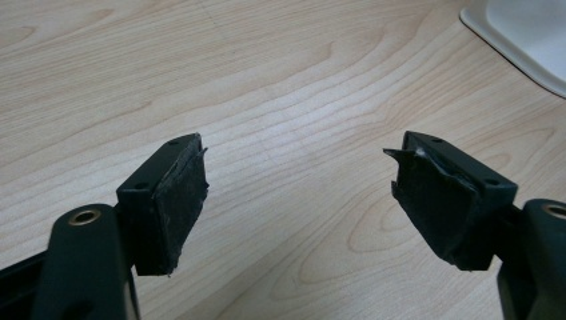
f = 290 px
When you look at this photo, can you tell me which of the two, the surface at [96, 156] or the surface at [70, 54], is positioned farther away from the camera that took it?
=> The surface at [70, 54].
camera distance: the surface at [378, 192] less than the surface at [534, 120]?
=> Yes.
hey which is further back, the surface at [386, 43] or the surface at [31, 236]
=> The surface at [386, 43].
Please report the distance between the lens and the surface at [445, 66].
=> 0.219 metres.
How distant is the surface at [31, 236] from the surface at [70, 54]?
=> 0.119 metres.
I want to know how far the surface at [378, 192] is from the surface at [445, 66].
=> 0.127 metres.
